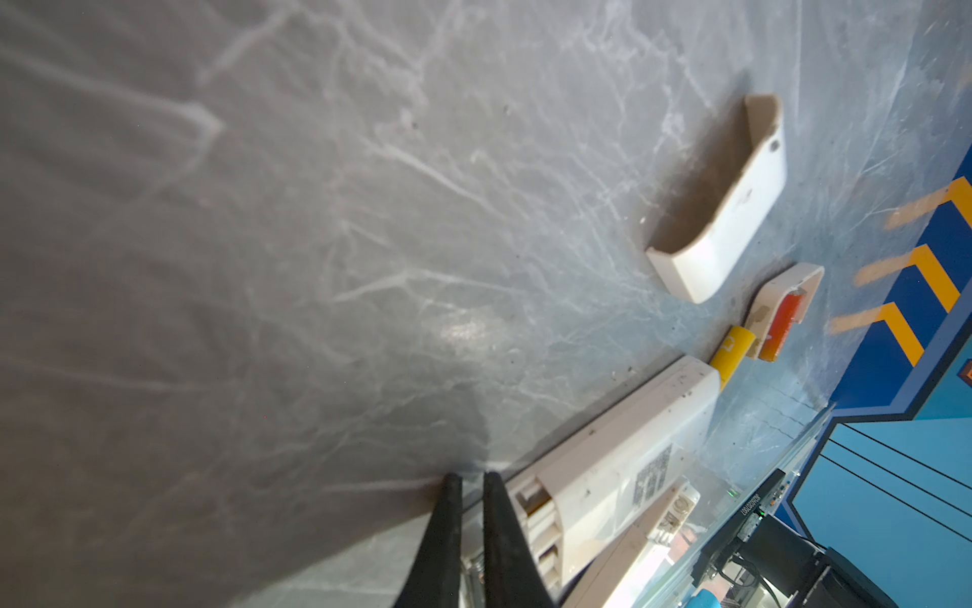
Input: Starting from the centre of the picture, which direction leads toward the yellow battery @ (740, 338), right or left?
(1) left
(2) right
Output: (2) right
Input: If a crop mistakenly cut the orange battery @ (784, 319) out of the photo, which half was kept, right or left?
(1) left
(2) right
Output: (1) left
